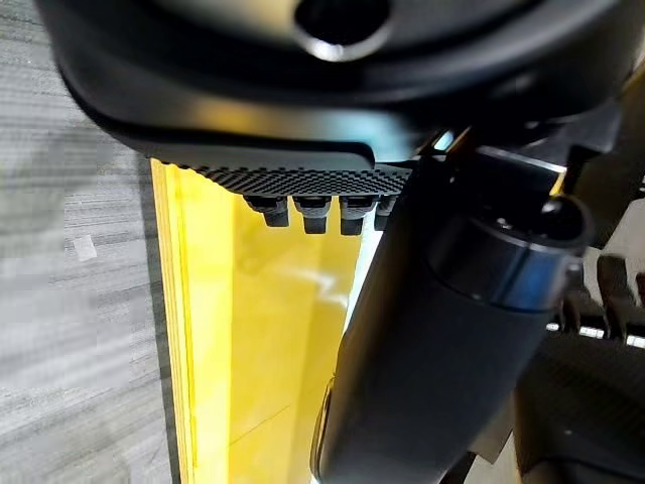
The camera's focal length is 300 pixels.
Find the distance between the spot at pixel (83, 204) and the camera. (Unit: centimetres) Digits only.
44.8
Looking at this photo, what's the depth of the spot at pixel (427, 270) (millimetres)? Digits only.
48
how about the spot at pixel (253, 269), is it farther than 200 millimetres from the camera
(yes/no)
Yes.
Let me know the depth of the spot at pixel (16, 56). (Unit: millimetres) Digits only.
343
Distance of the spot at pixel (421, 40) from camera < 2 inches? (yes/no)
Yes.
